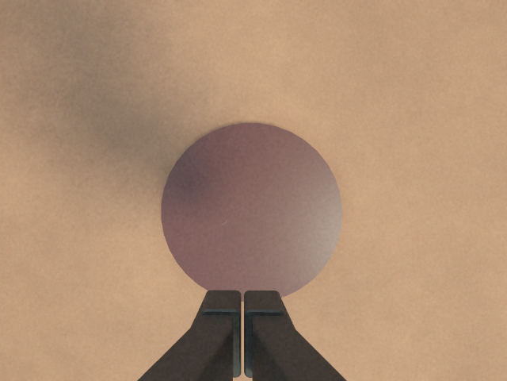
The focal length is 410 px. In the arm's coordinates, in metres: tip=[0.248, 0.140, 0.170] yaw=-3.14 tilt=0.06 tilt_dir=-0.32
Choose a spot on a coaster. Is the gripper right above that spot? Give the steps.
Coaster: at (251, 210)
Spot straight below the gripper: (253, 239)
Offset right in the picture ~ -0.002 m
Offset up in the picture ~ 0.017 m
Picture right, in the arm's axes = (cos(yaw), sin(yaw)) = (cos(-3.14), sin(-3.14)) = (-1.000, -0.002)
Picture up, in the arm's axes = (-sin(yaw), cos(yaw)) = (0.002, -1.000)
Move = offset right * picture right + offset up * picture up = -0.002 * (-1.000, -0.002) + 0.017 * (0.002, -1.000) = (0.002, -0.017) m
Target = tip + move = (0.248, 0.140) + (0.002, -0.017) = (0.250, 0.123) m
Distance to move = sqrt(0.002**2 + (-0.017)**2) = 0.017 m
Lined up (within 0.02 m)? 0.017 < 0.02, so yes
